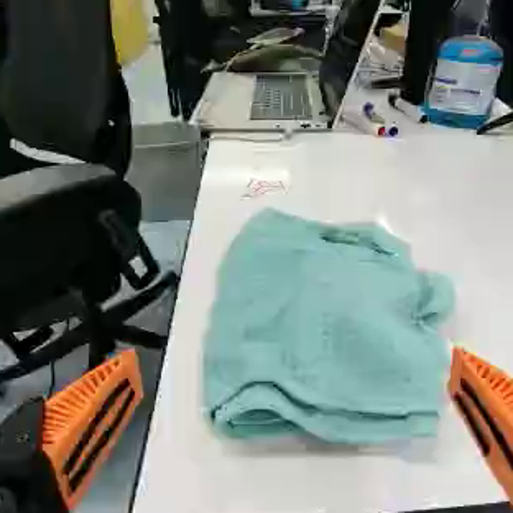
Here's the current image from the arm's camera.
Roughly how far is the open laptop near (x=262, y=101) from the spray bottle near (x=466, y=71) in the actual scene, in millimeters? about 334 mm
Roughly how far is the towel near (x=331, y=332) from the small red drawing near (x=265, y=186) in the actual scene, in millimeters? about 263 mm
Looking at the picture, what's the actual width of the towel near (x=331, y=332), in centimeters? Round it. about 17 cm
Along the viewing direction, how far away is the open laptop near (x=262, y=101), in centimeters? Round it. about 70 cm
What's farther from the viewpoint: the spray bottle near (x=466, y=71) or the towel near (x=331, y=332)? the spray bottle
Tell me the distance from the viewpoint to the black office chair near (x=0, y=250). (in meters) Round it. about 0.72 m
